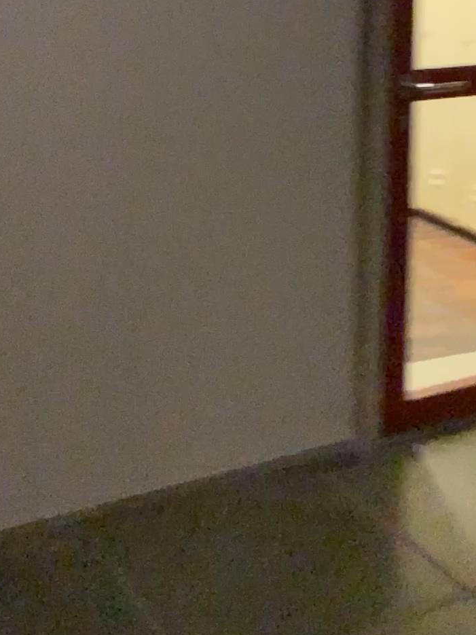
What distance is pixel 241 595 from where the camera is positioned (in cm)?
254

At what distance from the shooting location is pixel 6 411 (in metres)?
2.65

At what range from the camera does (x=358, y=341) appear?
303 centimetres

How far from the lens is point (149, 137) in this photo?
259 cm

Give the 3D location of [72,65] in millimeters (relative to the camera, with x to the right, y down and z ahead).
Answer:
(-377, -572, 2453)

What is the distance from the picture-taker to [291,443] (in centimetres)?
306

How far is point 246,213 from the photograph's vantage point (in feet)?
9.11

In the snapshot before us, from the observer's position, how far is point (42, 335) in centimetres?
263

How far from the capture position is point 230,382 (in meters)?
2.91

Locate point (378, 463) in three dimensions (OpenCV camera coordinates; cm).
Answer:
(40, 41, 311)

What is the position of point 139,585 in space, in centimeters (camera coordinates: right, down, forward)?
(-22, 61, 258)

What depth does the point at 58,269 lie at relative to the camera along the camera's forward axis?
2.59 m
